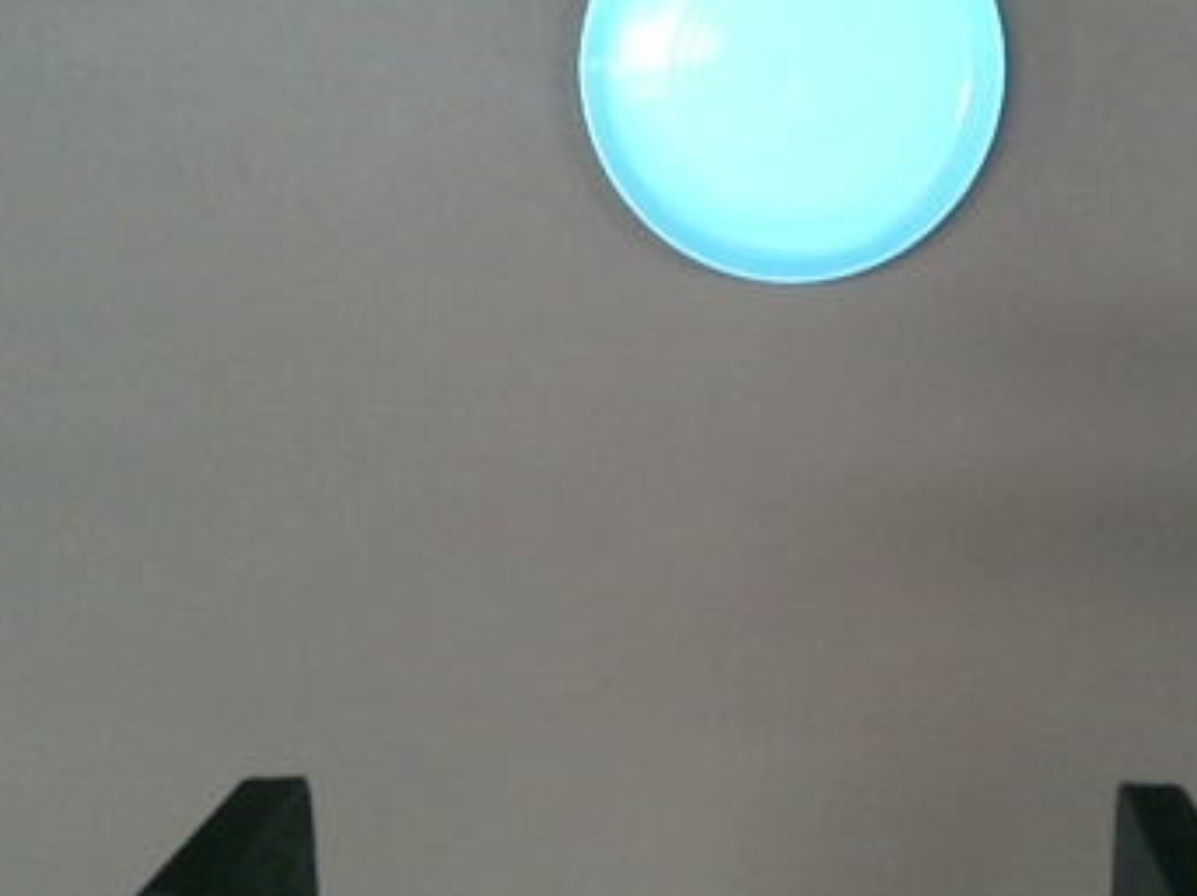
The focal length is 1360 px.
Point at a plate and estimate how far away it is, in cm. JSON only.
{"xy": [792, 54], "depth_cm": 60.2}
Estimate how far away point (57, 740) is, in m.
0.662
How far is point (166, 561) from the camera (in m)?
0.648
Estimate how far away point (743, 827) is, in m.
0.664
